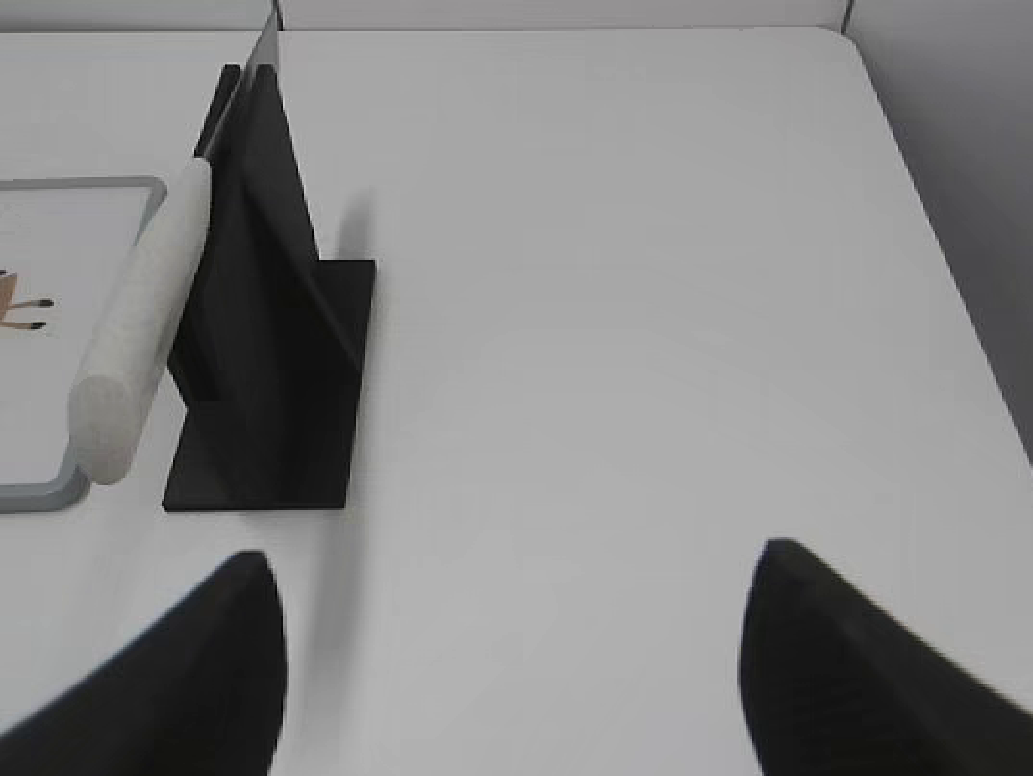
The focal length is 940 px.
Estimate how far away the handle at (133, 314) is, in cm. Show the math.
Real span: about 2.0 cm
Edges: (107, 306), (175, 329)
Apparent span = sqrt((175 - 107)^2 + (329 - 306)^2) = 72 px
Depth = focal length * real span / apparent span = 940 * 2.0 / 72 = 26.1 cm
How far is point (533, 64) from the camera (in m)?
0.607
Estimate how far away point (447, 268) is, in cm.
49.4
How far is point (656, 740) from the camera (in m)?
0.342
